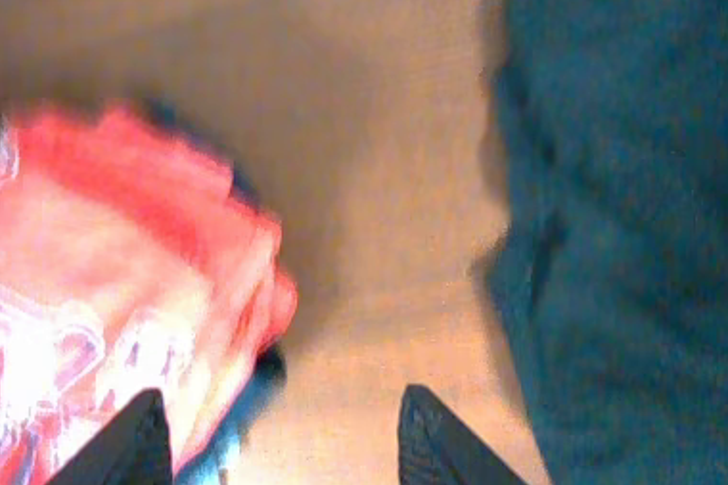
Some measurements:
Prompt: Measure the sideways offset of the dark garment at (x=694, y=277) from the jaws. Answer in a sentence.
Response: I need to move sideways to line up with the dark garment at (x=694, y=277), and the move is 250 millimeters right.

Prompt: In gripper-forward terms, how far away is the dark garment at (x=694, y=277) from the tips? Answer in a sentence.
Response: Along the tool axis, the dark garment at (x=694, y=277) sits beyond the tool tip by 252 millimeters.

Prompt: How far ahead along the tool axis is the cloth at (x=119, y=294) from the TCP? Answer in a sentence.
Response: The fingertips would draw level with the cloth at (x=119, y=294) after a forward move of 209 millimeters.

Prompt: Which way to the cloth at (x=119, y=294) from the tool tip, left or right? Answer in a sentence.
Response: In this image, the cloth at (x=119, y=294) sits on the gripper's left.

